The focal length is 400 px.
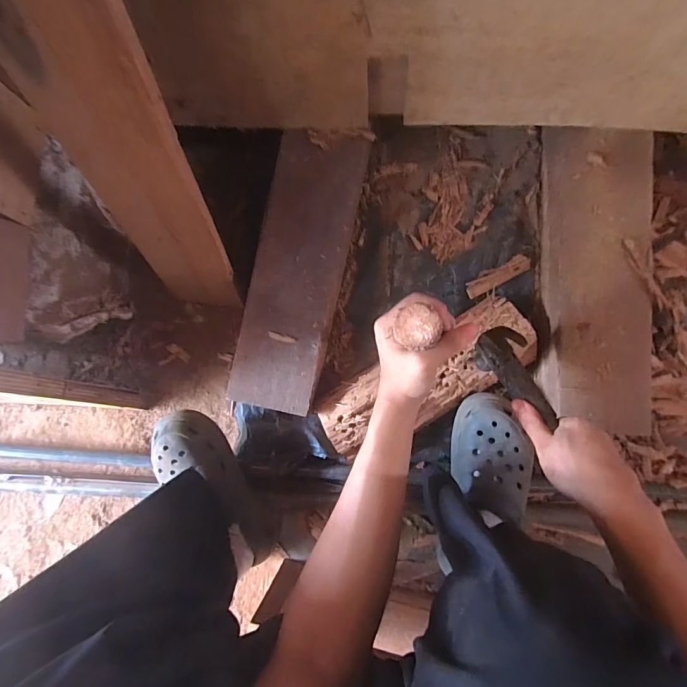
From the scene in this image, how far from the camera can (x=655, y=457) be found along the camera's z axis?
53.2cm

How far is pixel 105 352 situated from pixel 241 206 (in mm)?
334

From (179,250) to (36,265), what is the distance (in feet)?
0.727

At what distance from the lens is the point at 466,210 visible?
58.4 cm

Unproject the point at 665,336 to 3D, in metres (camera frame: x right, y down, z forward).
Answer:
(0.453, -0.009, 0.556)

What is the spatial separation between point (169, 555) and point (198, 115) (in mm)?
534

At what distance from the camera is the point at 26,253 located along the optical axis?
0.513 meters

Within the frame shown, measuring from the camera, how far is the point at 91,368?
0.655 metres

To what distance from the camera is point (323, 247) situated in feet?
1.757

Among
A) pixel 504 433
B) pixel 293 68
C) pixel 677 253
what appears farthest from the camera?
pixel 677 253

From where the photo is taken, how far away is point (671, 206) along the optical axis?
574 mm

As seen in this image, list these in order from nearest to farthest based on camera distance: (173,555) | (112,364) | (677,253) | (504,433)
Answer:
(173,555), (504,433), (677,253), (112,364)

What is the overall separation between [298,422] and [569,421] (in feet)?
1.151

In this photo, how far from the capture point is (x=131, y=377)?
2.148 feet

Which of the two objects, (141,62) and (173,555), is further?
(173,555)

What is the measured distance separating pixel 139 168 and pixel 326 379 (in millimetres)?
343

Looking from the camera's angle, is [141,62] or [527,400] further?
[527,400]

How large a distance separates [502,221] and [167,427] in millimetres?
547

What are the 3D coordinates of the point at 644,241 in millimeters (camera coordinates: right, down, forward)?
(385, -130, 505)

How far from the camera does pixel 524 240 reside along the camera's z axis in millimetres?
576

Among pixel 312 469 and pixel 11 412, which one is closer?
pixel 312 469

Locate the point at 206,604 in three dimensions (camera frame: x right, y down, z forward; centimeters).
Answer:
(-13.0, 24.9, 37.7)

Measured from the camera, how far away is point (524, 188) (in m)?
0.576
